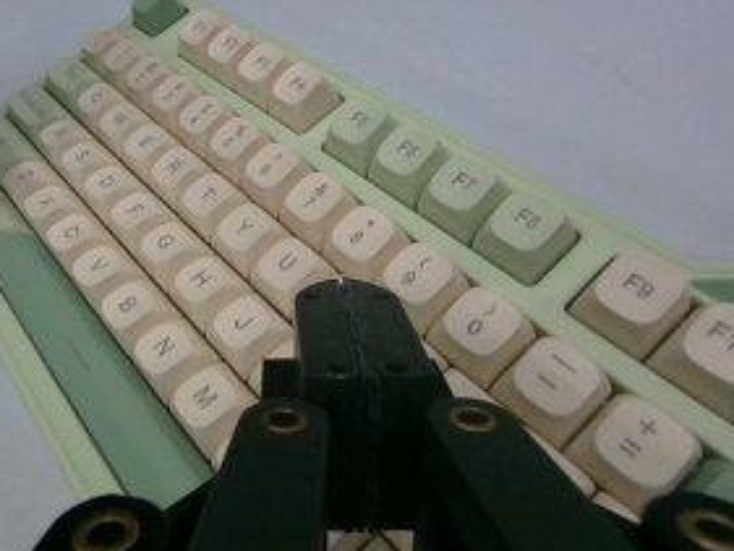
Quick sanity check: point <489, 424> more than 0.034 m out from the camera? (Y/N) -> Y
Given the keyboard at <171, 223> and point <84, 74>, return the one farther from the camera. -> point <84, 74>
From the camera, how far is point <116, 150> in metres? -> 0.190 m
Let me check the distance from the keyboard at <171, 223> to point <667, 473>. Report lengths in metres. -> 0.135 m
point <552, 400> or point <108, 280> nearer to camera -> point <552, 400>
